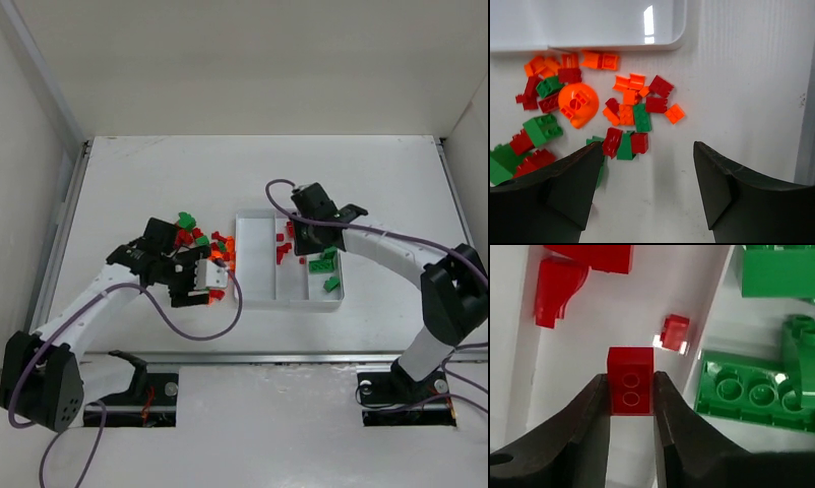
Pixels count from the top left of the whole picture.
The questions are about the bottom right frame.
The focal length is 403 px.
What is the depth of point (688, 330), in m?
0.197
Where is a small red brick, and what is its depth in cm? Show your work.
Pixel: (630, 377)
Endpoints: (630, 347), (630, 415)
Size in pixels = 415 - 347 = 68 px
Real size: about 2.5 cm
Depth = focal length * real size / size in pixels = 403 * 2.5 / 68 = 14.8 cm
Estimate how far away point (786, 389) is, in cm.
19.3
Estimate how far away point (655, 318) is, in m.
0.200
